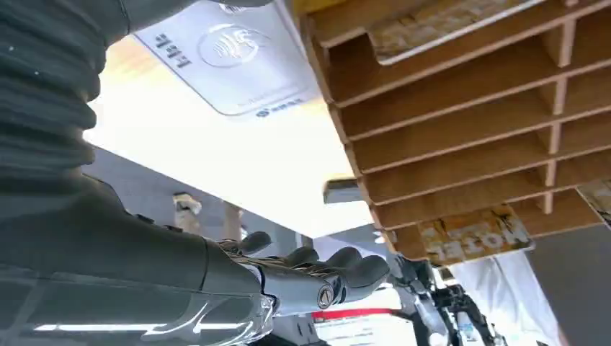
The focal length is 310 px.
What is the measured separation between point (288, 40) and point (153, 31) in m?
0.069

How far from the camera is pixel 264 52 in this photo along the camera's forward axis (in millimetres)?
178

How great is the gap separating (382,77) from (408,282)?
1890 millimetres

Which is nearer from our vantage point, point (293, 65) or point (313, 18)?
point (313, 18)

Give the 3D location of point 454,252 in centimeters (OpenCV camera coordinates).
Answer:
(8.5, 4.4, 17.7)

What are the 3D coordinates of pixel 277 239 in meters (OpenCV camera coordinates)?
(-0.133, 0.305, 1.477)

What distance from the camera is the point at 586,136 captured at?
0.523 feet

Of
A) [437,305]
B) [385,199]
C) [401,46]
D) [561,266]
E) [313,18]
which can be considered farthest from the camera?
[437,305]

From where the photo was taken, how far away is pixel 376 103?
0.161 m

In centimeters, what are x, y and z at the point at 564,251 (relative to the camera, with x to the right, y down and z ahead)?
(23.6, 6.9, 28.2)

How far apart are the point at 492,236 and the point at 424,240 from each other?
0.121ft

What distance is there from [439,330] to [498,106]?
182.0 cm

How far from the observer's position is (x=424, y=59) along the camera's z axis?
13.4 centimetres

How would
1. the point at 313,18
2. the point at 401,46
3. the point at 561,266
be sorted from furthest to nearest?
the point at 561,266 → the point at 313,18 → the point at 401,46

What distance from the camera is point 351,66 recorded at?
0.151m

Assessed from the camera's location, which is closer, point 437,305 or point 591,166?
point 591,166

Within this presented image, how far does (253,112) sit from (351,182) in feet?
0.710

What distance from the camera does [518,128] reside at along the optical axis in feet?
0.497

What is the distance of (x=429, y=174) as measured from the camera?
18.3 centimetres

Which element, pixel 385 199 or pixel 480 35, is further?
pixel 385 199

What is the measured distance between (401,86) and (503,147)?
0.228ft

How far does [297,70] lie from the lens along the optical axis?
0.193 m

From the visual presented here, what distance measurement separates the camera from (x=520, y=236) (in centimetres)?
16.6
